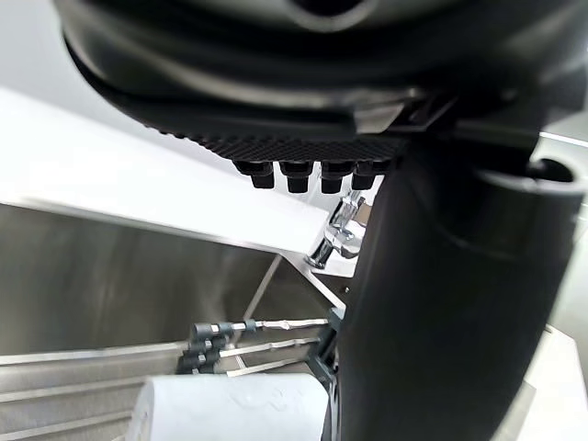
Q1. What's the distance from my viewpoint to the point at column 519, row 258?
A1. approximately 4.3 cm

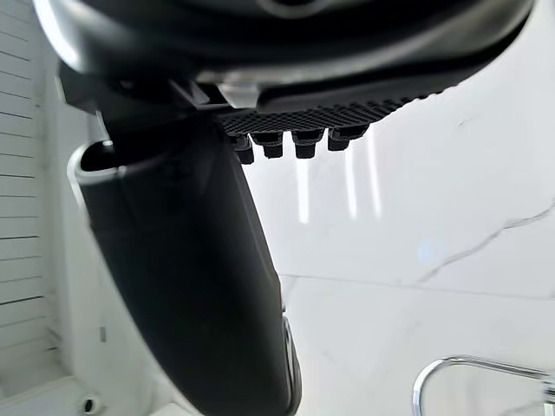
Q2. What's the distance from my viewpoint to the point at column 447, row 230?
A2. approximately 53.4 cm

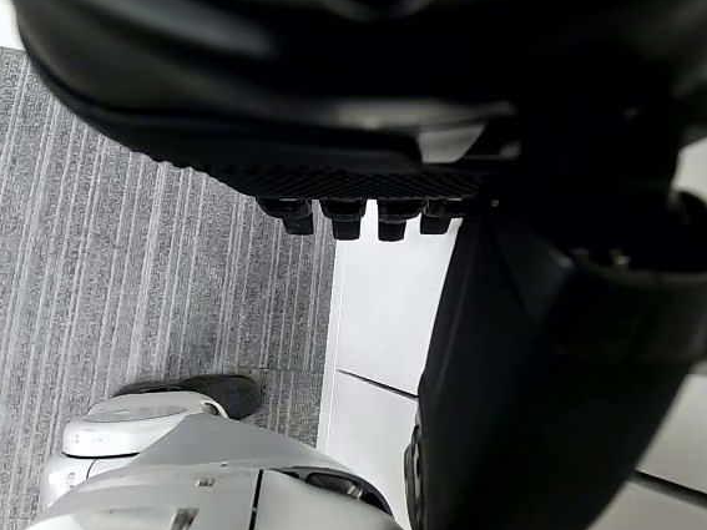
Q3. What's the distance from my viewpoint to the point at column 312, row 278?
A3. approximately 61.4 cm

